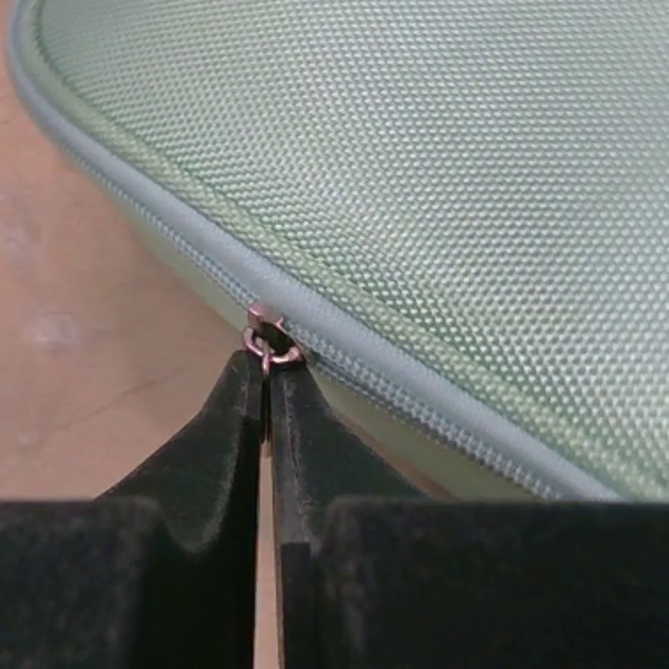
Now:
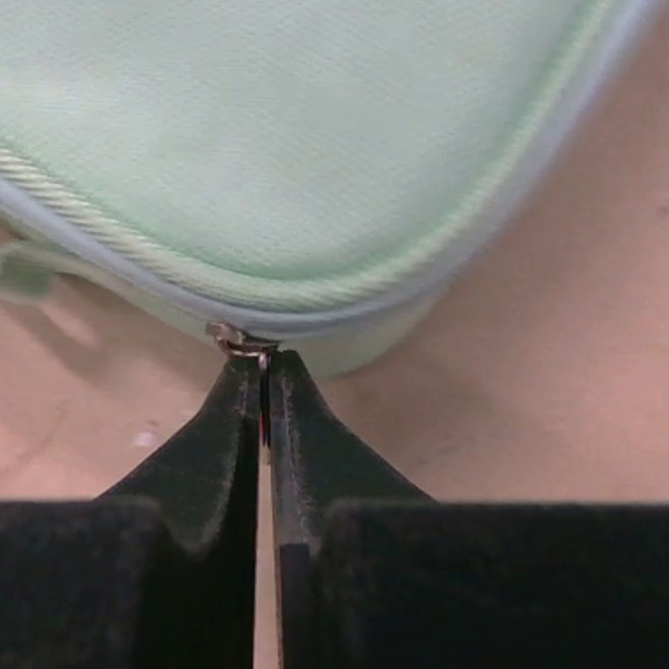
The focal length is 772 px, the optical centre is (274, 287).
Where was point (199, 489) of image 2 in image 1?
on the gripper
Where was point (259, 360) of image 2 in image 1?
on the gripper
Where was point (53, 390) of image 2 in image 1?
hidden
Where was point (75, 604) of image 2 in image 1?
on the gripper
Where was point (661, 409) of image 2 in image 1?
out of view
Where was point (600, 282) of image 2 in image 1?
hidden
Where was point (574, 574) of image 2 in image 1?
on the gripper
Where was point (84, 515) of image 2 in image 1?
on the gripper
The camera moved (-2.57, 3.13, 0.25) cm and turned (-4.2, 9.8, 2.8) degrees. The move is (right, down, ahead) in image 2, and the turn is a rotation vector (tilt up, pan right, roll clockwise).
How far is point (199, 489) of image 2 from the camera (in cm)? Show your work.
Match in image 1: it moves with the camera, so can't triangulate
Depth ≈ 8.1 cm
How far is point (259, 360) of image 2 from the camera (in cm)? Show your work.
Match in image 1: it moves with the camera, so can't triangulate
Depth ≈ 13.6 cm
